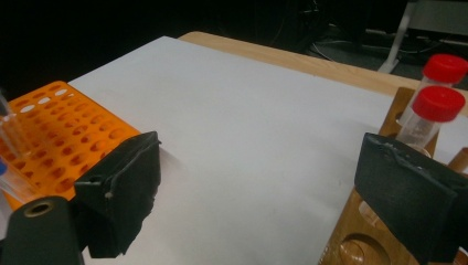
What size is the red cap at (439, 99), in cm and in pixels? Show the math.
Real span ≈ 2.1 cm
Edge pixels: (430, 120), (446, 87)
Span in the image = √((446 − 430)² + (120 − 87)²) = 37 px
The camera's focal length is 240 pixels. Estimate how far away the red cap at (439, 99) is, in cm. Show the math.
Distance from the camera = focal length × real span / span in the image = 240 × 2.1 / 37 = 13.6 cm
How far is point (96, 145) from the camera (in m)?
0.257
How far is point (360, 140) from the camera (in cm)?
28.4
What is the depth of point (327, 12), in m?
1.857
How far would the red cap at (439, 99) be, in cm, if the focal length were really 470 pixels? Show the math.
Distance from the camera = focal length × real span / span in the image = 470 × 2.1 / 37 = 26.7 cm
